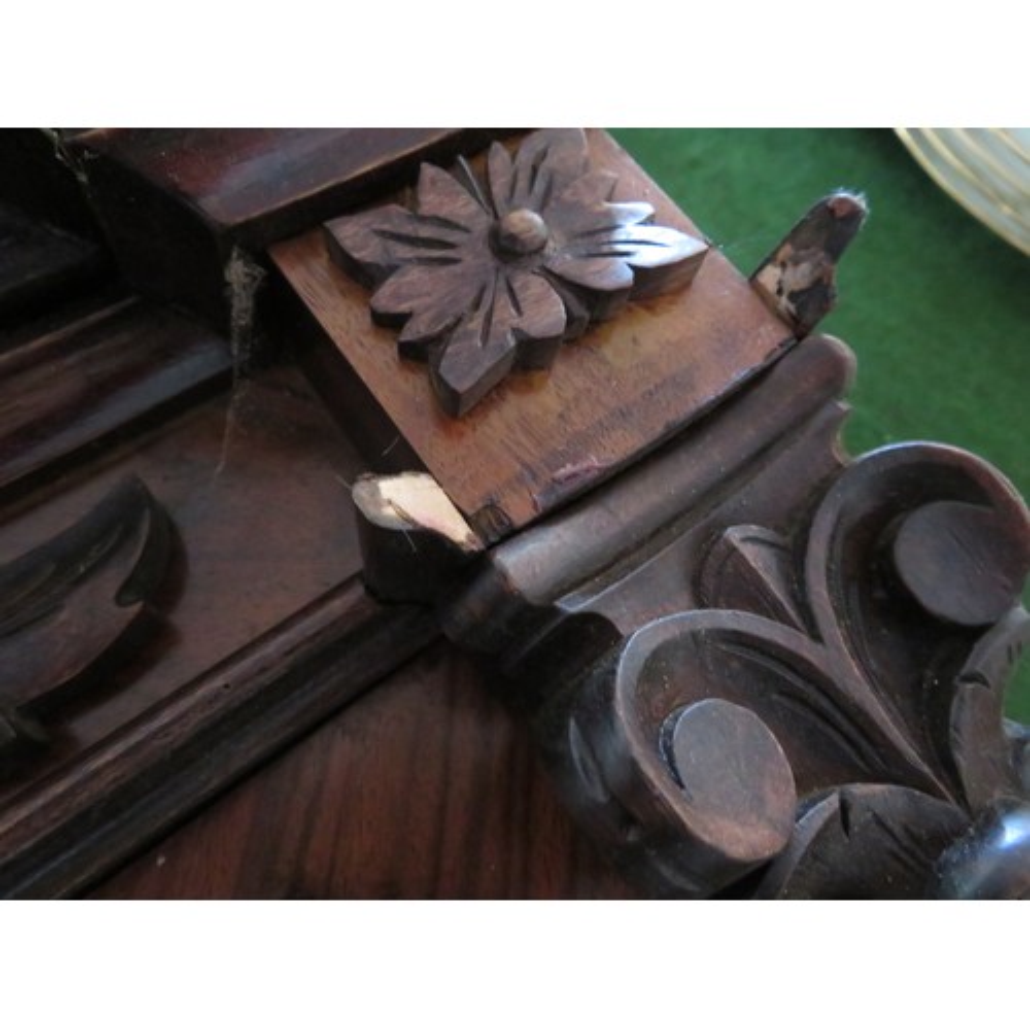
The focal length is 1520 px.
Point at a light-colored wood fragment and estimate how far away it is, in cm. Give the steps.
Location: (413, 507)
Edge pixels: (355, 483), (481, 542)
Size in pixels = sqrt((481 - 355)**2 + (542 - 483)**2) = 139 px
Actual size ~ 2.3 cm
Distance = focal length * actual size / size in pixels = 1520 * 2.3 / 139 = 25.2 cm
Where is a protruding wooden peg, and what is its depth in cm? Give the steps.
Location: (810, 262)
Edge pixels: (781, 318), (847, 194)
Size in pixels = sqrt((847 - 781)**2 + (318 - 194)**2) = 140 px
Actual size ~ 2.6 cm
Distance = focal length * actual size / size in pixels = 1520 * 2.6 / 140 = 28.2 cm
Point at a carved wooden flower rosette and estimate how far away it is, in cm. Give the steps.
Location: (507, 262)
Edge pixels: (375, 291), (701, 242)
Size in pixels = sqrt((701 - 375)**2 + (291 - 242)**2) = 330 px
Actual size ~ 5.9 cm
Distance = focal length * actual size / size in pixels = 1520 * 5.9 / 330 = 27.2 cm
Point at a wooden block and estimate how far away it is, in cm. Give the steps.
Location: (579, 384)
Edge pixels: (373, 396), (790, 342)
Size in pixels = sqrt((790 - 373)**2 + (396 - 342)**2) = 420 px
Actual size ~ 7.4 cm
Distance = focal length * actual size / size in pixels = 1520 * 7.4 / 420 = 26.8 cm
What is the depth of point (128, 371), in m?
0.292
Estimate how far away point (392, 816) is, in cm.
27.6
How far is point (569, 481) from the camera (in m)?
0.261
